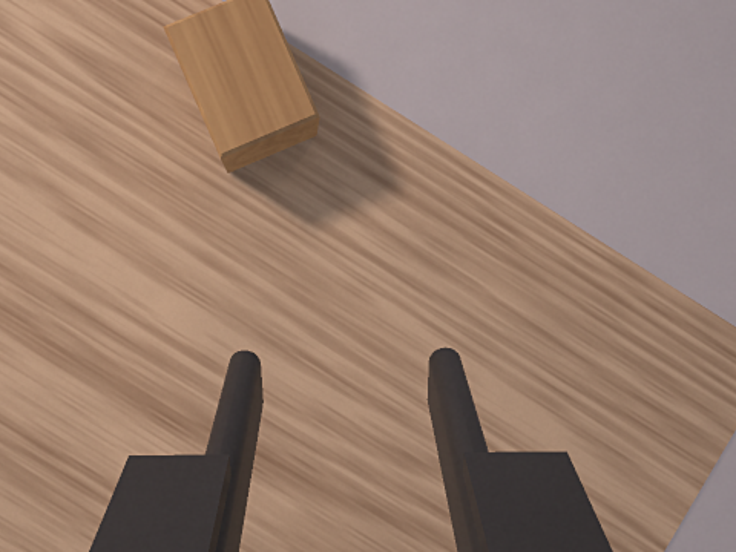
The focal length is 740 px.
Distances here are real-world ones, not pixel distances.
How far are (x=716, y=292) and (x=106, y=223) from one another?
235 mm

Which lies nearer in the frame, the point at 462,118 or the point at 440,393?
the point at 440,393

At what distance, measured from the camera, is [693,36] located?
298 millimetres

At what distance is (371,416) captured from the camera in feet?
0.917

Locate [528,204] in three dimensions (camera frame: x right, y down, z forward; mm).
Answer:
(61, -27, 288)

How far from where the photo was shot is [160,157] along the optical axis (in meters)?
0.274

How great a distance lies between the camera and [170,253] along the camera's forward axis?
273 mm

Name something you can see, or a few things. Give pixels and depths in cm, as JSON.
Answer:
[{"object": "block", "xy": [244, 80], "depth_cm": 24.6}]

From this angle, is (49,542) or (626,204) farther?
(626,204)

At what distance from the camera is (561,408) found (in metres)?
0.287

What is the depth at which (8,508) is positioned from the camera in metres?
0.264

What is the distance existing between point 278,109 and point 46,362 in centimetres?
12.6

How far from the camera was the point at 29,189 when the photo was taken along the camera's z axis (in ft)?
0.881

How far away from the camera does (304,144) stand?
0.280 m

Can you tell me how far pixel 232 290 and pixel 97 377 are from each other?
59mm

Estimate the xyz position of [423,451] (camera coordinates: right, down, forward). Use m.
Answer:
(0.021, 0.066, 0.281)

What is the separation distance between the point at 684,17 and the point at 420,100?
0.358 ft

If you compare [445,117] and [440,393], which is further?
[445,117]
